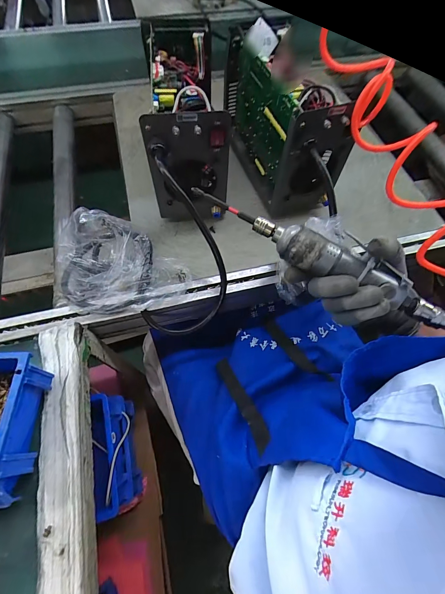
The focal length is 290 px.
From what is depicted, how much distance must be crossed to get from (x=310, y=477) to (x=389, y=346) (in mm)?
159

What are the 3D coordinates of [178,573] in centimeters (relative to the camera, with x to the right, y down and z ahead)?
(-13.0, 82.3, 85.5)

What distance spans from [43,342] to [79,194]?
1.43 meters

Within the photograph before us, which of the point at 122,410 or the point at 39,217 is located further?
the point at 39,217

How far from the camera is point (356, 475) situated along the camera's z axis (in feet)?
0.66

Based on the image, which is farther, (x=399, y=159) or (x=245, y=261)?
(x=245, y=261)

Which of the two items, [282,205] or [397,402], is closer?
[397,402]

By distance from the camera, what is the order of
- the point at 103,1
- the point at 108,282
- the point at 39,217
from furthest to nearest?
the point at 39,217
the point at 103,1
the point at 108,282

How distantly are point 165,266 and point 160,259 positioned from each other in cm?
1.6

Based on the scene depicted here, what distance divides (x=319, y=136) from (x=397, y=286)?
24.3 centimetres

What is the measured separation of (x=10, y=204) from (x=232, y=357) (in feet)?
4.52

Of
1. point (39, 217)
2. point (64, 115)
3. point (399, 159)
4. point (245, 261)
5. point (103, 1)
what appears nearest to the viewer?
point (399, 159)

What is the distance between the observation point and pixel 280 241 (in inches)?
12.33

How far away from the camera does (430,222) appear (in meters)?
0.56

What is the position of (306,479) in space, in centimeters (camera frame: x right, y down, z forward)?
(6.8, 14.7, 23.2)

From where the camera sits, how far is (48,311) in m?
0.47

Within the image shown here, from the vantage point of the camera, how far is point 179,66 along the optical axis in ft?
1.53

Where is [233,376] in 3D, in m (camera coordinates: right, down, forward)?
(0.019, 0.140, 0.510)

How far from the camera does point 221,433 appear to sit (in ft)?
1.43

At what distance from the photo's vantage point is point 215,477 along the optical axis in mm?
437

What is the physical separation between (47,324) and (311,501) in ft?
1.44

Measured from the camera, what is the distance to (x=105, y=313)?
0.46 m

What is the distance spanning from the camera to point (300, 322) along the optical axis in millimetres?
561
